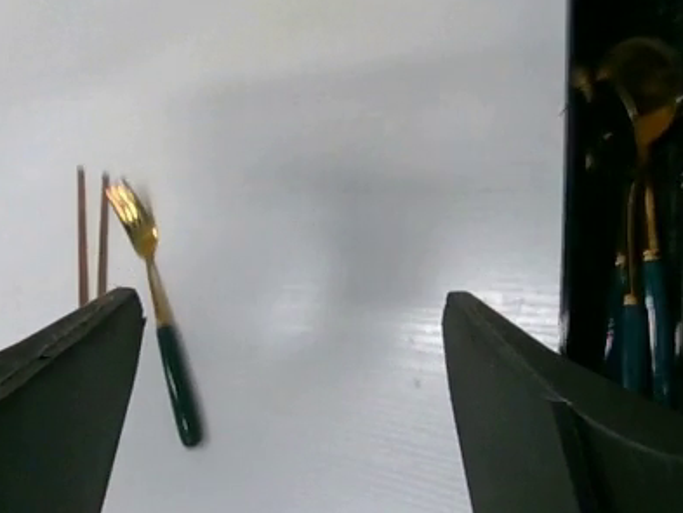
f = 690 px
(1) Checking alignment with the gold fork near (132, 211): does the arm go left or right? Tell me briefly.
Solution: Measured against the claw, the gold fork near (132, 211) lies left.
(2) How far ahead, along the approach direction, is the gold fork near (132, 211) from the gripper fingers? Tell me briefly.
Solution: The axial distance from the jaws to the gold fork near (132, 211) is 237 mm.
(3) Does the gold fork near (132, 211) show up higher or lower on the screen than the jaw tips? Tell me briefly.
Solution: The gold fork near (132, 211) is higher in the picture.
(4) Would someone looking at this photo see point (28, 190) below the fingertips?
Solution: No.
